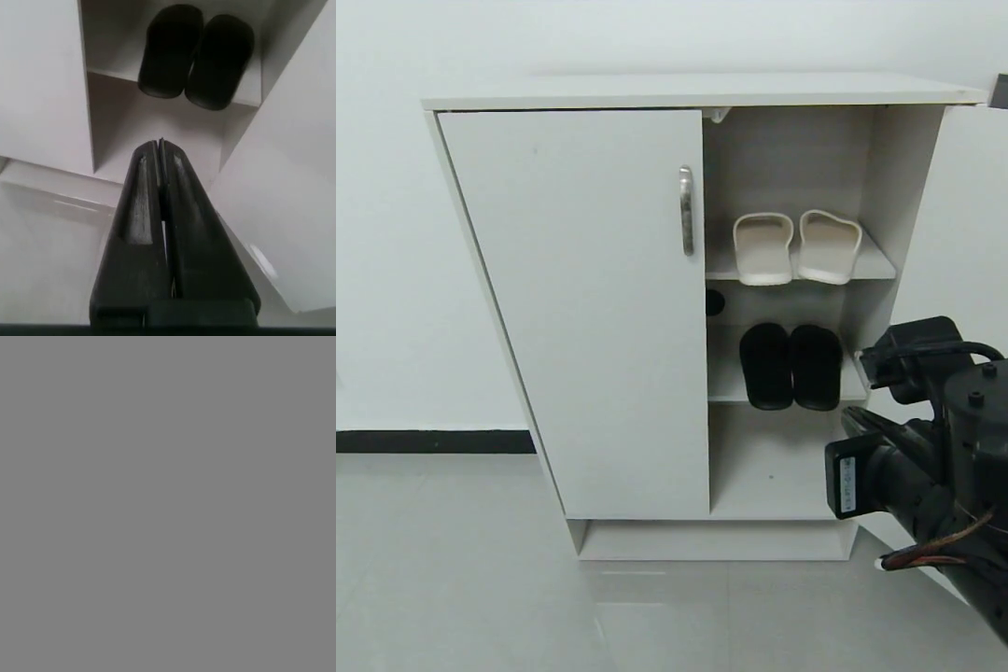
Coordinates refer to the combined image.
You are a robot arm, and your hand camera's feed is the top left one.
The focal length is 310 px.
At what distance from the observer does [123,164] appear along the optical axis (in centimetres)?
62.1

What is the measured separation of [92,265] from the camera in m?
0.620

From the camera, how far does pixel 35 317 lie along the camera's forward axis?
556 mm

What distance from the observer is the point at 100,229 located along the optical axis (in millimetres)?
662

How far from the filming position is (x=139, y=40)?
1.527 feet
